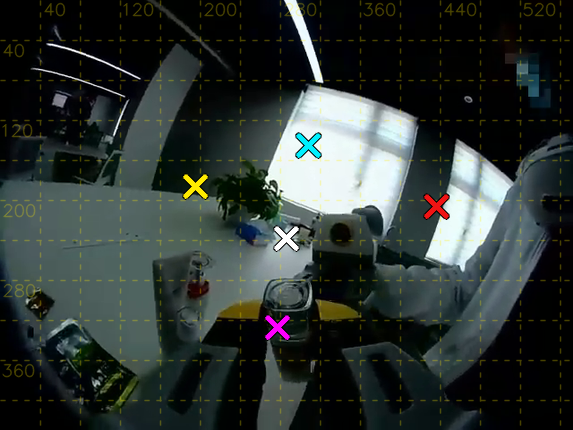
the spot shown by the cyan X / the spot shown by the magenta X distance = 8.6 ft
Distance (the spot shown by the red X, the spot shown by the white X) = 7.1 ft
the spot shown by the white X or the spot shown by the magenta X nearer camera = The spot shown by the magenta X
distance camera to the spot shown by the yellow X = 9.5 ft
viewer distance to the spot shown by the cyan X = 8.2 ft
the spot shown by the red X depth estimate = 6.5 ft
